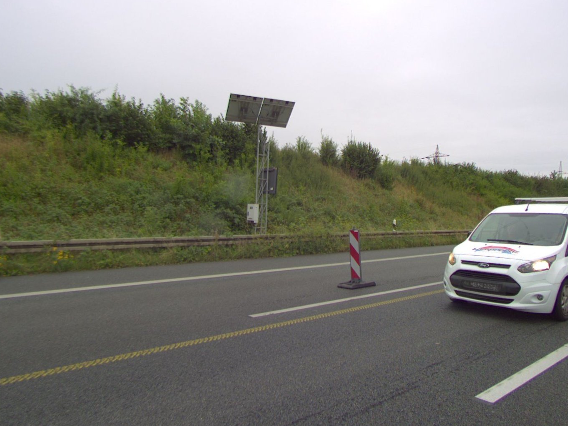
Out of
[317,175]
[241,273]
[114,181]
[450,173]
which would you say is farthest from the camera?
[450,173]

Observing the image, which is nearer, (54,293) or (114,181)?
(54,293)

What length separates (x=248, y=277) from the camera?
9856mm

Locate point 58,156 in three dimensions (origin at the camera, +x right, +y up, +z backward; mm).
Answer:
(-9724, 2339, -18181)

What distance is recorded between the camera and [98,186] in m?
17.5

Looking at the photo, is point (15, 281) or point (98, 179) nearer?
point (15, 281)

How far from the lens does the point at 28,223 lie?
14.1 m

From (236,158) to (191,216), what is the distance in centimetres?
782

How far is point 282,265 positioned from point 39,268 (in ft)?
20.6

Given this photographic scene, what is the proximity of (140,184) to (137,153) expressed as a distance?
1.32 metres

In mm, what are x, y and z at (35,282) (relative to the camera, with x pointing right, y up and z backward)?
(-5282, -1419, -8937)

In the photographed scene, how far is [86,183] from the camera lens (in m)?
17.4

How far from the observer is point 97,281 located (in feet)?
29.6

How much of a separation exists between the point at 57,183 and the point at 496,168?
48.4 metres

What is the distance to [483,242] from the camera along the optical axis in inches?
270

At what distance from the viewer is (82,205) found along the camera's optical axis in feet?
51.3

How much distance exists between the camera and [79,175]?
18.0 meters

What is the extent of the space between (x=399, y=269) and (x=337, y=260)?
8.69 ft

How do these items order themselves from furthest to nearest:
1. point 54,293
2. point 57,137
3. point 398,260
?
1. point 57,137
2. point 398,260
3. point 54,293

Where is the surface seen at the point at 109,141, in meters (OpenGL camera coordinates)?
(-8.13, 3.20, -19.57)

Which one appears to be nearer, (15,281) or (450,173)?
(15,281)

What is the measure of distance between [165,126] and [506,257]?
837 inches

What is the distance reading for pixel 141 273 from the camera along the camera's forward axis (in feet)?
33.7
